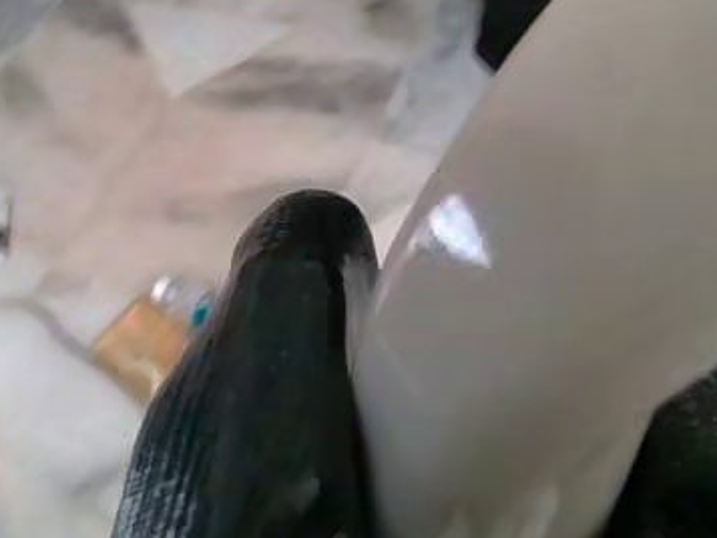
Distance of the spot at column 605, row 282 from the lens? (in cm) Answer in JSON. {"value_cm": 8.4}
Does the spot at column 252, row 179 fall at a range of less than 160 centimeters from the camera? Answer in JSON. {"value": true}
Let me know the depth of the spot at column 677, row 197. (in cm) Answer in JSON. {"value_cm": 7.9}
